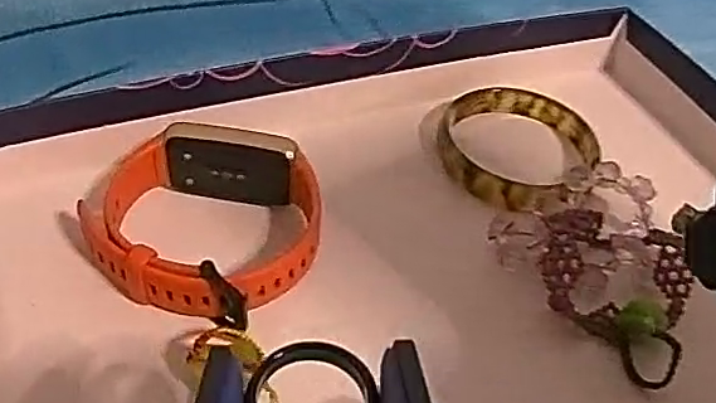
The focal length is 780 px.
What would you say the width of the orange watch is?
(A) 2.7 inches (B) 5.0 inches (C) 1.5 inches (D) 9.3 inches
A

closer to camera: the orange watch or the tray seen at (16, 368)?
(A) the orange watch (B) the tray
B

